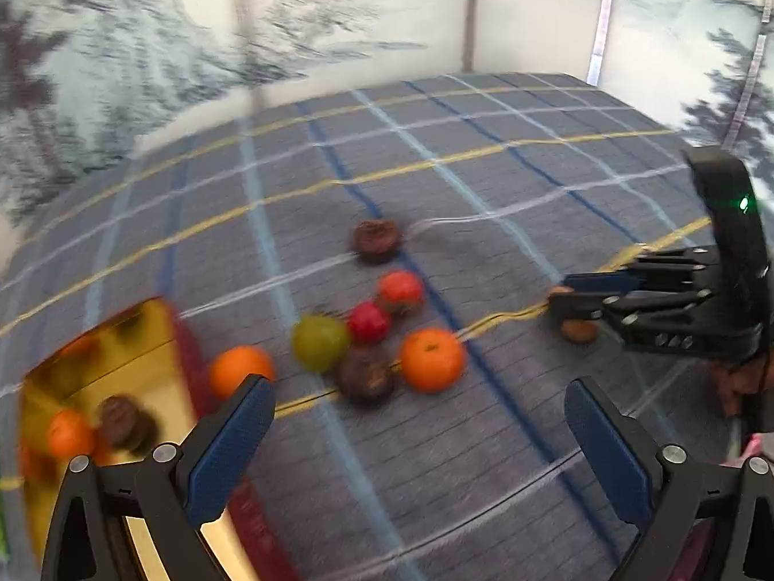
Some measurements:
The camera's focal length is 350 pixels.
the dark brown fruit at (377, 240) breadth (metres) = 0.039
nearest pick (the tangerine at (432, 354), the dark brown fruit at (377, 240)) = tangerine
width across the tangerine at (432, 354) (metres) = 0.038
